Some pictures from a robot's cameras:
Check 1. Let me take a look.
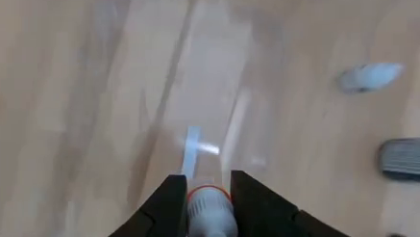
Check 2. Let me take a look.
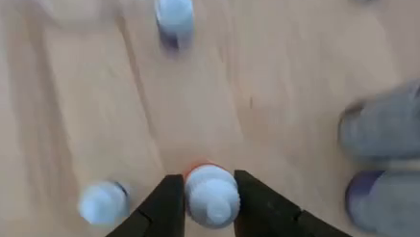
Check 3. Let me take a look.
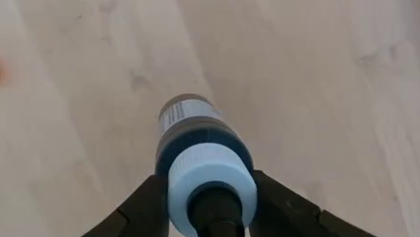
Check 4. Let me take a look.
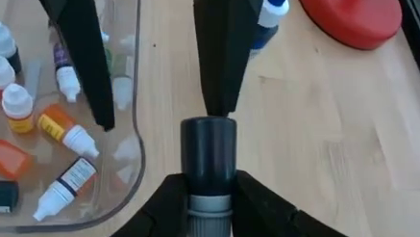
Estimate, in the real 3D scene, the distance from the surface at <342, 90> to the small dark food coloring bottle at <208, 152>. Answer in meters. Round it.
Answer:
~0.32 metres
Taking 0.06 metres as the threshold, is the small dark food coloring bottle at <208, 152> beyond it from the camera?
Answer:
yep
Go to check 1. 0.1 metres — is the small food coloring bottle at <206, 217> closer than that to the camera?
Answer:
yep
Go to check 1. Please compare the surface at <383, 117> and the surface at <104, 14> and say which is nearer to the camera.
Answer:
the surface at <104, 14>
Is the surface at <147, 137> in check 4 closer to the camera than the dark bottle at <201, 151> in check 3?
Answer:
nope
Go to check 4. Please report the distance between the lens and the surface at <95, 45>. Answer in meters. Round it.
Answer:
~0.10 metres
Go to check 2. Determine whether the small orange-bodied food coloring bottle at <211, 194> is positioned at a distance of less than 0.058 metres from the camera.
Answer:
nope
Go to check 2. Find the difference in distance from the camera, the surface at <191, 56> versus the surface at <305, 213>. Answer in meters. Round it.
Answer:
~0.10 metres
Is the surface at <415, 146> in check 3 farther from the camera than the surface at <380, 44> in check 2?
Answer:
yep
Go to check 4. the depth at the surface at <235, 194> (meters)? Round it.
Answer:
~0.09 metres
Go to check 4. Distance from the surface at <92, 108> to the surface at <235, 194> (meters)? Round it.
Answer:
~0.05 metres
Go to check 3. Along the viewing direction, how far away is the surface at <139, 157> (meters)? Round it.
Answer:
~0.21 metres
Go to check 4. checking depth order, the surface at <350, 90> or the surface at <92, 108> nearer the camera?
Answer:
the surface at <92, 108>
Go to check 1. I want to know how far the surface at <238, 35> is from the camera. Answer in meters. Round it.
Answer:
~0.25 metres
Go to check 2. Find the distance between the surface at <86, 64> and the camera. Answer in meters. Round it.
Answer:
~0.17 metres
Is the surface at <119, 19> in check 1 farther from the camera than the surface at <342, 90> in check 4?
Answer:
nope
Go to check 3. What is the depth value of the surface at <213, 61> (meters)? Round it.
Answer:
~0.21 metres
